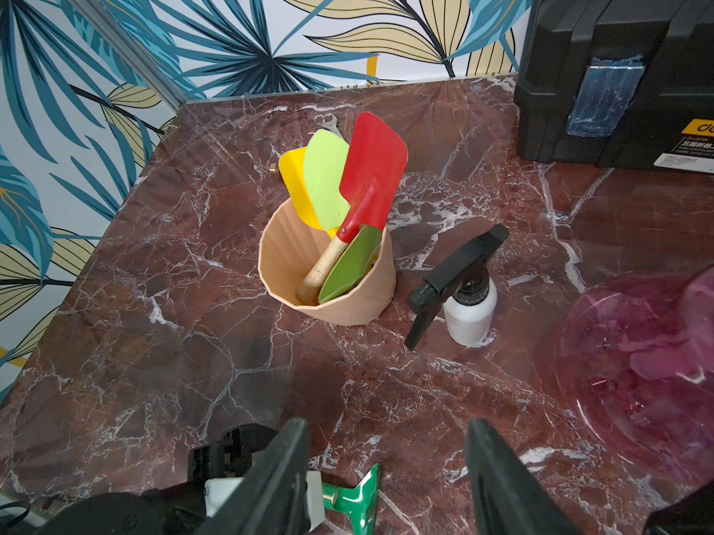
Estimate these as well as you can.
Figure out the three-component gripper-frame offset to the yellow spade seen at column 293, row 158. Left by 9.9cm, up by 3.8cm, forward by 26.3cm
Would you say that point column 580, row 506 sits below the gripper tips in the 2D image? Yes
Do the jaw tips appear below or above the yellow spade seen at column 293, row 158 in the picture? Below
